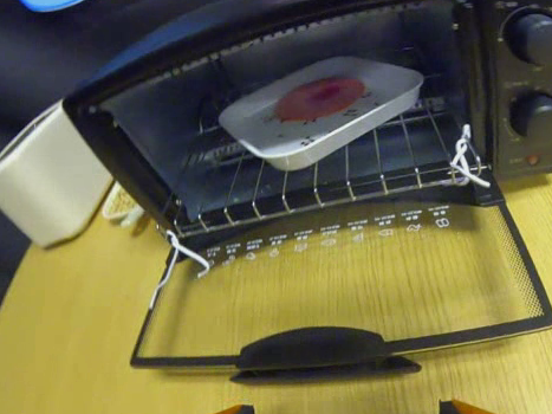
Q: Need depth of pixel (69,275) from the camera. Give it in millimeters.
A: I'd say 426 mm.
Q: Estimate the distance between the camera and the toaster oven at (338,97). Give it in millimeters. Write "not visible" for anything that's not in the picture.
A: 325 mm or so.
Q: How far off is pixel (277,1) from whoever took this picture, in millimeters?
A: About 183 mm from the camera.
